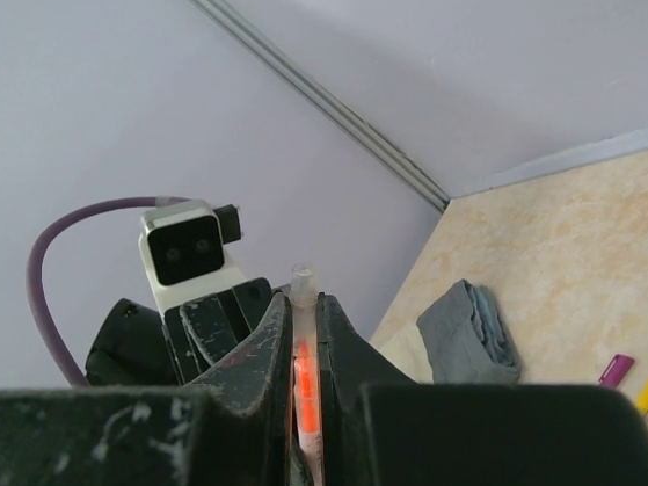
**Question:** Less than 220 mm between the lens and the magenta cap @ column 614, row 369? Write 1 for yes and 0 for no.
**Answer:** 0

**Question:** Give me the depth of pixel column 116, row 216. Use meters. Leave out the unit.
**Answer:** 0.785

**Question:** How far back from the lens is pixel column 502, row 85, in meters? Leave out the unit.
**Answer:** 0.666

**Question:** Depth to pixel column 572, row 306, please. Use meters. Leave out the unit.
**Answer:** 0.517

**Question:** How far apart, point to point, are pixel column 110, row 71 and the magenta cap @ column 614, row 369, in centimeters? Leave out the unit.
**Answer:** 86.0

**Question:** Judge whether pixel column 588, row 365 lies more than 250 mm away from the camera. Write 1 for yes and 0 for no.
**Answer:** 1

